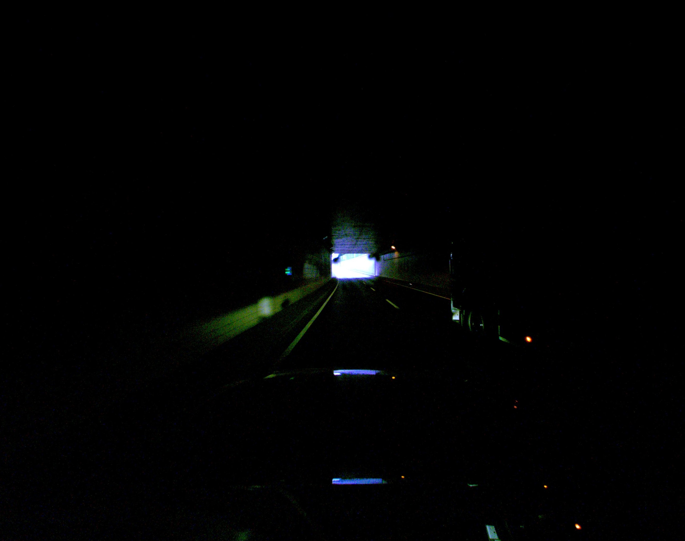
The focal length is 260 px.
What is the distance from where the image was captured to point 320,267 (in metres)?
22.0

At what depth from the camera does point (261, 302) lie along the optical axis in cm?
714

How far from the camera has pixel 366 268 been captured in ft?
224

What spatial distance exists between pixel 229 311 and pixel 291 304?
17.8ft

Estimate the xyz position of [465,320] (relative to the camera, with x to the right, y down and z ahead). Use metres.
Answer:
(2.38, 1.03, 5.18)

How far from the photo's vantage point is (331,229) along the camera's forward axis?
783 inches

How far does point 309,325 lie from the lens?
726 centimetres

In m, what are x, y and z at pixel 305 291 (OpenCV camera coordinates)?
(-2.30, 1.24, 14.23)

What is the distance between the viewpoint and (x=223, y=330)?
4.98 metres

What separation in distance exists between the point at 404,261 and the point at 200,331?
2680 cm

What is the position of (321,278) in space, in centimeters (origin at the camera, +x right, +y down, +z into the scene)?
(-227, 79, 2266)

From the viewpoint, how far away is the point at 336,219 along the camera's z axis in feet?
52.5

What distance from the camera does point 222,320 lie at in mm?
4923

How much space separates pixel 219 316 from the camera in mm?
4826
